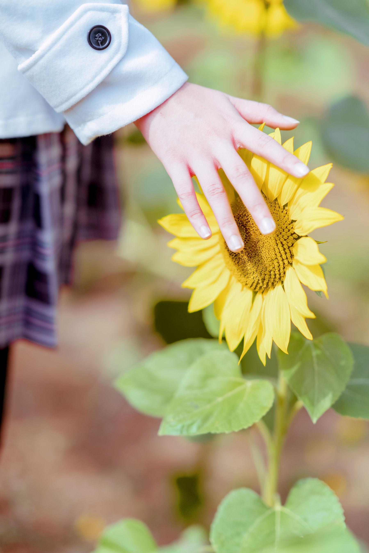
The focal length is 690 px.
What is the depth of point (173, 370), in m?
0.92
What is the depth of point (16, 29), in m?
0.67
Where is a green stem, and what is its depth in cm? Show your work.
Position in the image: (277, 442)
Edges: (269, 504), (281, 372)
Size in pixels = sqrt((281 - 269)^2 + (504 - 372)^2) = 133 px
Actual size: about 15.9 cm
Depth = focal length * actual size / size in pixels = 690 * 15.9 / 133 = 82.5 cm
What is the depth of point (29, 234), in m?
0.98
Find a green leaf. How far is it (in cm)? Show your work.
Position in the image: (216, 398)
Edges: (163, 418), (269, 382)
Size in pixels = sqrt((269 - 163)^2 + (418 - 382)^2) = 112 px
Actual size: about 12.2 cm
Depth = focal length * actual size / size in pixels = 690 * 12.2 / 112 = 75.2 cm
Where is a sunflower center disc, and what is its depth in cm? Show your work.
Position in the image: (261, 248)
Edges: (254, 290), (269, 200)
Size in pixels = sqrt((269 - 254)^2 + (290 - 200)^2) = 91 px
Actual size: about 8.9 cm
Depth = focal length * actual size / size in pixels = 690 * 8.9 / 91 = 67.5 cm
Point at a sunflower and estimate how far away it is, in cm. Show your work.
Position in the image: (263, 258)
Edges: (230, 348), (291, 139)
Size in pixels = sqrt((291 - 230)^2 + (348 - 139)^2) = 218 px
Actual size: about 21.1 cm
Depth = focal length * actual size / size in pixels = 690 * 21.1 / 218 = 66.8 cm
